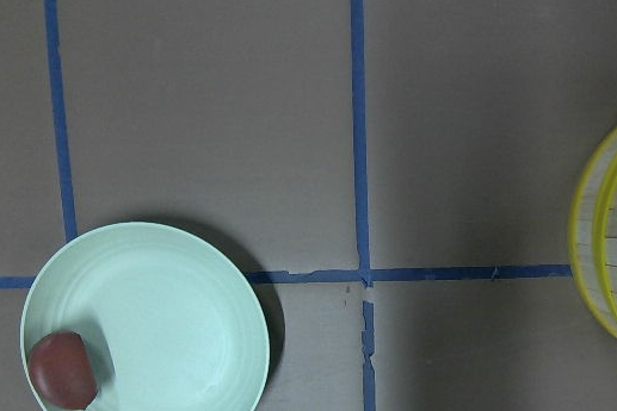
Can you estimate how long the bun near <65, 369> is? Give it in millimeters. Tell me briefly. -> Somewhere around 63mm.
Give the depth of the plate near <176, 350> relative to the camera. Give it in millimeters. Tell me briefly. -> 464mm or so.
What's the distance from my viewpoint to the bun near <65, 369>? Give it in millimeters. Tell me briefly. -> I'd estimate 430mm.
